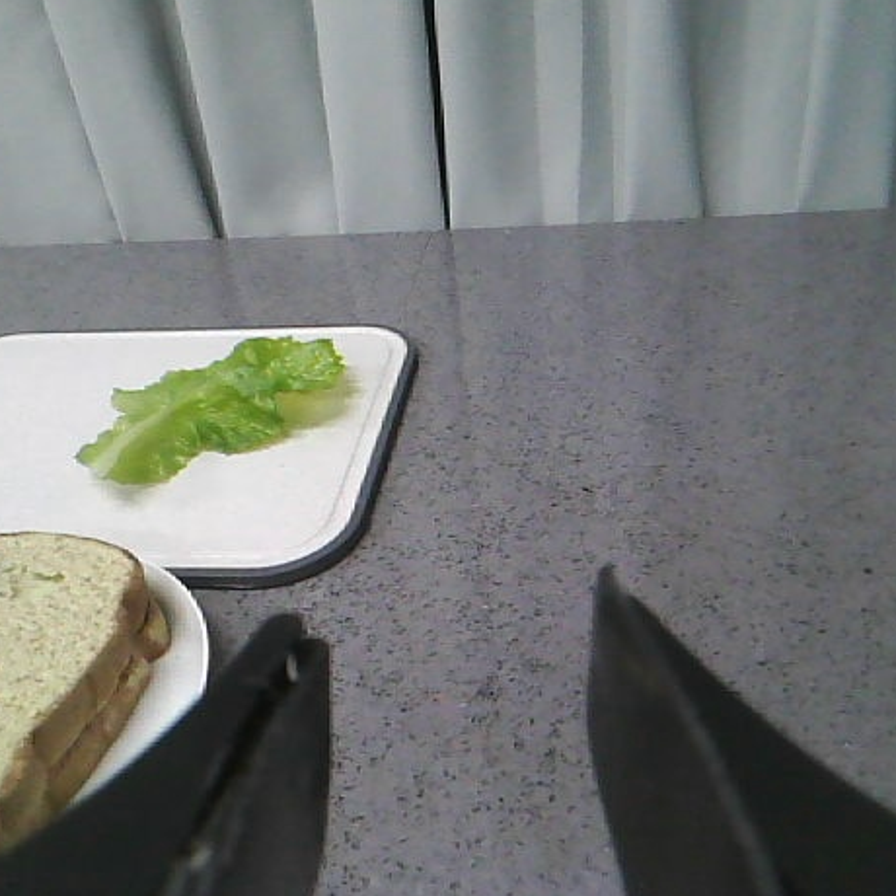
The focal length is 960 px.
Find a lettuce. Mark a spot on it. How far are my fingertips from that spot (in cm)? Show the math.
Where the fingertips would meet: pixel (459, 677), depth ≈ 11.7 cm
Lettuce: pixel (217, 408), depth ≈ 52.4 cm
Forward = object depth - fingertip depth = 52.4 - 11.7 = 40.7 cm
Right of the fingertips ≈ -12.2 cm
Down from the fingertips ≈ -3.5 cm
Distance = sqrt(forward^2 + right^2 + down^2) = sqrt(40.7^2 + (-12.2)^2 + (-3.5)^2) = 42.6 cm
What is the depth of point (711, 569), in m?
0.41
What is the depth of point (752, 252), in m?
0.69
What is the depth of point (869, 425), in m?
0.49
